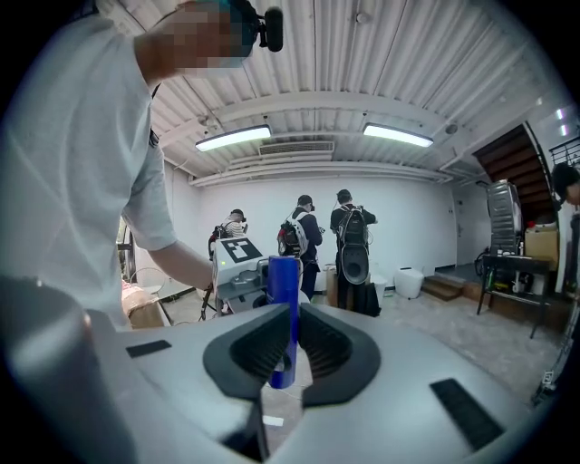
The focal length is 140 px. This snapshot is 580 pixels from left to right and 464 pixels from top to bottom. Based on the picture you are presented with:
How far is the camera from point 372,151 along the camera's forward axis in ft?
7.643

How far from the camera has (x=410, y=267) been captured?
7.925 ft

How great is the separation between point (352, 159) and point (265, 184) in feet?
6.793

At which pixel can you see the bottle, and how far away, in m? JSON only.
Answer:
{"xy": [283, 282], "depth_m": 0.136}

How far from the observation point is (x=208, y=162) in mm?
2574

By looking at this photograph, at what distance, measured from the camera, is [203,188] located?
3121 millimetres

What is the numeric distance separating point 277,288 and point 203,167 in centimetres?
372.5

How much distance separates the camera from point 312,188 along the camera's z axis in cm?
283.7

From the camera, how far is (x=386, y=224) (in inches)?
103.66

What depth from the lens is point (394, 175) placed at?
2484 mm

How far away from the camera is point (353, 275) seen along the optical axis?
1487mm

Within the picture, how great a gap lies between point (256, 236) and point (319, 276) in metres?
1.571

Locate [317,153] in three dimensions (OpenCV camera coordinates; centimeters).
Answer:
(44.3, -148.7, 221.0)

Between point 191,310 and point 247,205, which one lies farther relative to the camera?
point 247,205

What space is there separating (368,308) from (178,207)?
4.045m

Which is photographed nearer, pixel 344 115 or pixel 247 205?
pixel 344 115

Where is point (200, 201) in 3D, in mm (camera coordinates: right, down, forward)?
(-2397, -912, 3114)

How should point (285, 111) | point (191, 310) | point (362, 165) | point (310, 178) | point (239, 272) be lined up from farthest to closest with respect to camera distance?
point (310, 178)
point (362, 165)
point (191, 310)
point (285, 111)
point (239, 272)
